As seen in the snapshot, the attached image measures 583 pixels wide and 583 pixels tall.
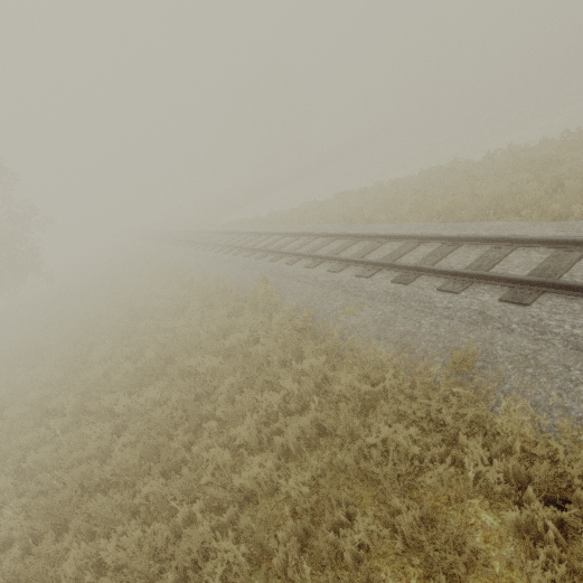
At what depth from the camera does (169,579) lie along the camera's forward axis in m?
4.10

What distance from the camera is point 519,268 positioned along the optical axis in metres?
6.52

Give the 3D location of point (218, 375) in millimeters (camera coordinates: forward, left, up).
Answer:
(7960, 1600, -1864)

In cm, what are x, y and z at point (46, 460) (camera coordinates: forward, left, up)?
(739, 498, -345)

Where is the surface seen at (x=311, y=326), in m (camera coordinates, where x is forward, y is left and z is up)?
(8.27, -0.48, -0.81)

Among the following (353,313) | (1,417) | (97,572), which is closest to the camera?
(97,572)

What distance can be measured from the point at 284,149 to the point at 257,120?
669 cm

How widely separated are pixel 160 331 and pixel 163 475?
639 centimetres

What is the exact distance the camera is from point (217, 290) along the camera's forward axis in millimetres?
12203

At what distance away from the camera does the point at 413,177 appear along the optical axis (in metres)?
18.0

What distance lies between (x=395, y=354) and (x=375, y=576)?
3236 mm

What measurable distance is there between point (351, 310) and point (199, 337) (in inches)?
201

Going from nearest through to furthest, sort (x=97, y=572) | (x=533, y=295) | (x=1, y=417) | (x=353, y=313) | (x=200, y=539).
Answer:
(x=200, y=539) → (x=97, y=572) → (x=533, y=295) → (x=353, y=313) → (x=1, y=417)

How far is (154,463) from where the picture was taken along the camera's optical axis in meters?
6.26

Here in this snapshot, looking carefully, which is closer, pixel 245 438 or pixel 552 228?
pixel 245 438

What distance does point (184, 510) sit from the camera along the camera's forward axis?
5.05 metres

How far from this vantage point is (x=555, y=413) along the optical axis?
157 inches

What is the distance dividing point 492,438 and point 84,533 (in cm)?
599

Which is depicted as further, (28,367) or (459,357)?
(28,367)

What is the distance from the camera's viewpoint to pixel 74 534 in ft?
17.7

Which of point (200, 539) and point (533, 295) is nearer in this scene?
point (200, 539)
